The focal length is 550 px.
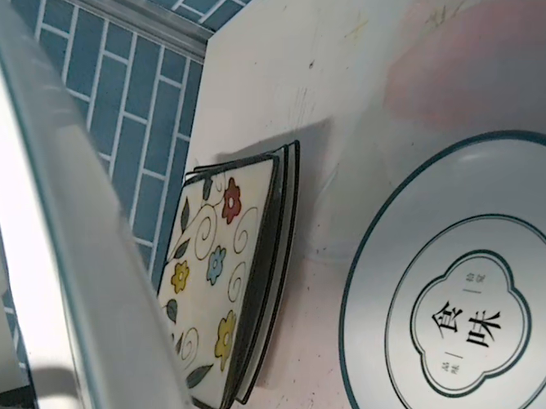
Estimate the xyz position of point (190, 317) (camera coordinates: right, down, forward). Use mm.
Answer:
(-84, 111, 556)

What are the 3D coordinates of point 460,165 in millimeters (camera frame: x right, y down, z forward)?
(115, -18, 370)

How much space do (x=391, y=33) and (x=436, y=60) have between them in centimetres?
6.2

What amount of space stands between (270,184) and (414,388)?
0.679 ft

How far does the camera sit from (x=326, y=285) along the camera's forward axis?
0.445 metres

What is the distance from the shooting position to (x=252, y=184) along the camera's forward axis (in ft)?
1.676

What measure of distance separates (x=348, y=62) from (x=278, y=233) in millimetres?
148

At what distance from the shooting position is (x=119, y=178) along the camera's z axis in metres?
0.782

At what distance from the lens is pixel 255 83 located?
0.652m

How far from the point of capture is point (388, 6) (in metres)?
0.485

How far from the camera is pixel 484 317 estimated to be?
0.320 m

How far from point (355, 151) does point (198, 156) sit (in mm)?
324

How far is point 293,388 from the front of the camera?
44.1 centimetres

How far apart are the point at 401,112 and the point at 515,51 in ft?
0.280

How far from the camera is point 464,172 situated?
36.5 centimetres

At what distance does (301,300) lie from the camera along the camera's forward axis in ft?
1.535

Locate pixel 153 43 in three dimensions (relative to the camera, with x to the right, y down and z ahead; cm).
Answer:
(-17.3, -20.3, 83.5)
